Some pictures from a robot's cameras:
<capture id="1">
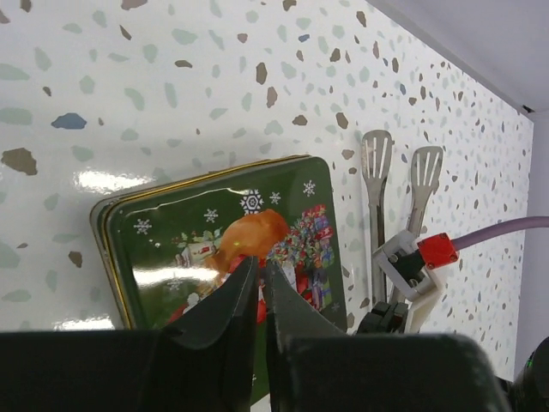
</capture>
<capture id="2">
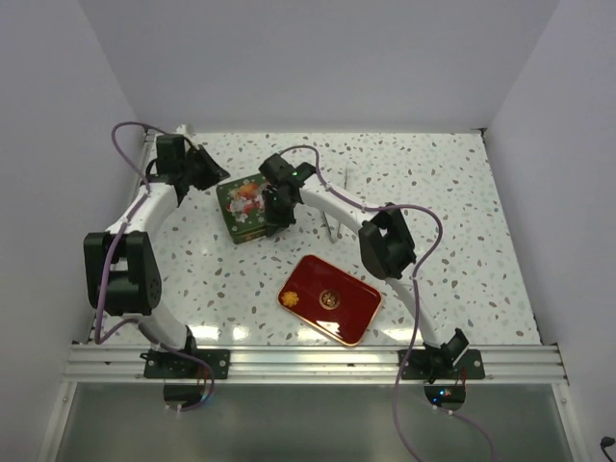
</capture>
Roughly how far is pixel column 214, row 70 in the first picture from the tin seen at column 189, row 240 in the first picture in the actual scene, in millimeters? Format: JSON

{"answer_mm": 157}

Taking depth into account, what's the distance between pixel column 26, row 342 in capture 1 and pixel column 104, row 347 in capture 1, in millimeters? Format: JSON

{"answer_mm": 8}

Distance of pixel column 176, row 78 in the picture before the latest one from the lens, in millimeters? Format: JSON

{"answer_mm": 263}

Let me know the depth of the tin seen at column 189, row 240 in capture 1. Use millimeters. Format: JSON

{"answer_mm": 203}

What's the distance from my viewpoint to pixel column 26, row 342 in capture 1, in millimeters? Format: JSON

{"answer_mm": 32}

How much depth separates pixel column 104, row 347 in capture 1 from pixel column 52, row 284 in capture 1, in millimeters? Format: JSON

{"answer_mm": 187}

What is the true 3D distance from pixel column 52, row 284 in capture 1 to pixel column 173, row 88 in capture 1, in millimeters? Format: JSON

{"answer_mm": 165}

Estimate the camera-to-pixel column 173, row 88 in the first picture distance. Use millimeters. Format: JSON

{"answer_mm": 262}

